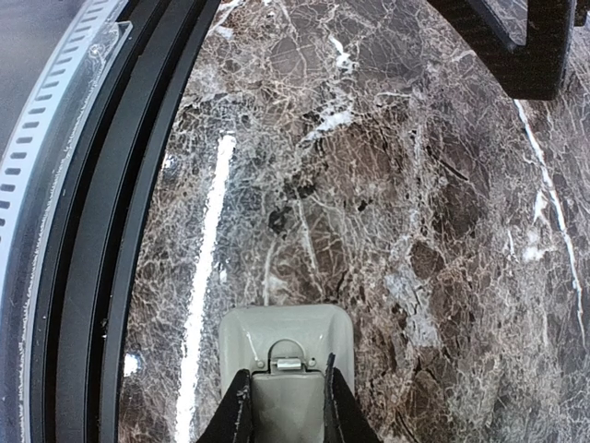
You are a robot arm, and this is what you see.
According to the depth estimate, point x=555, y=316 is 120 millimetres from the camera.
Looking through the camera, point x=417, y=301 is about 126 millimetres away.
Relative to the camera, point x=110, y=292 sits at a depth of 130 millimetres.
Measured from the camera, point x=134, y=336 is 124 millimetres away.
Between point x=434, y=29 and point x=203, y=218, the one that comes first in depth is point x=203, y=218.
